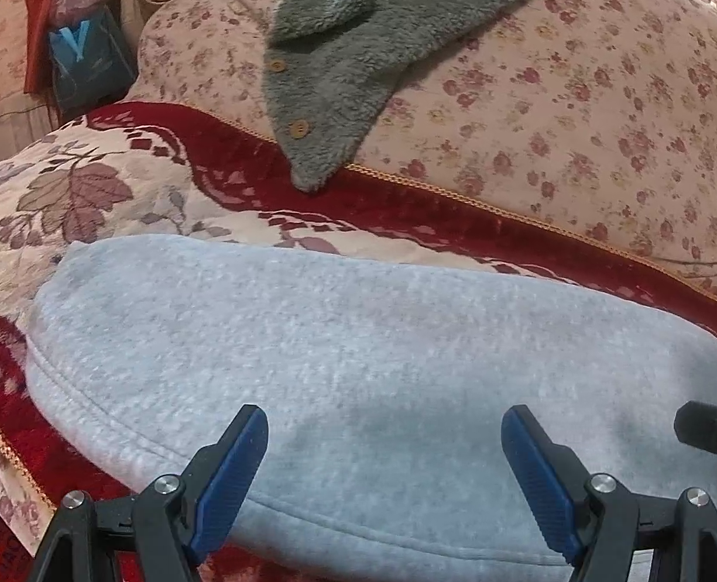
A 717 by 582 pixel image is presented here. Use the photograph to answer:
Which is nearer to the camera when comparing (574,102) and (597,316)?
(597,316)

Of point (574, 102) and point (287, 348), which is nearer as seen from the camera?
point (287, 348)

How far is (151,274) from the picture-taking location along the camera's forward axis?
0.208 metres

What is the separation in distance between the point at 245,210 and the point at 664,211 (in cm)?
58.0

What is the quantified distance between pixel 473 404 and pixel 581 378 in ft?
0.247

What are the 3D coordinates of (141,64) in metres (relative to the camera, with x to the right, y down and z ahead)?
(-0.483, -0.500, 0.564)

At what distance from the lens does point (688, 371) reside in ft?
0.571

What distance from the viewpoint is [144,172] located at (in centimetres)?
38.4

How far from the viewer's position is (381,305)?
0.712 ft

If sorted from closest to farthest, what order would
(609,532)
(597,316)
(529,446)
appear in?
1. (609,532)
2. (529,446)
3. (597,316)

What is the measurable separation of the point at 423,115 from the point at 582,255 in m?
0.280

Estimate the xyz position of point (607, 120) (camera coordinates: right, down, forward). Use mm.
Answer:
(337, -246, 369)

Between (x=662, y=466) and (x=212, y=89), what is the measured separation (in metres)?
0.724

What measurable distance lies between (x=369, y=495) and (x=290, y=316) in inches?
4.39

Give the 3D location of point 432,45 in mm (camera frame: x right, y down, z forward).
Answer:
(91, -331, 393)

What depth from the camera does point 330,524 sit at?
4.62 inches

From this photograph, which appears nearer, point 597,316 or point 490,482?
point 490,482

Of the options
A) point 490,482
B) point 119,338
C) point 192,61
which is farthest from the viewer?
point 192,61

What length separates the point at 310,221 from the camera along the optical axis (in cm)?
43.2

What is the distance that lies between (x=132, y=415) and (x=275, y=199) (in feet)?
1.229

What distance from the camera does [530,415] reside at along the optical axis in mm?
99

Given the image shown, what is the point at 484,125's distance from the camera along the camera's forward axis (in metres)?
0.417

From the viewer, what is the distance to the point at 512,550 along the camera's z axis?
0.359 feet
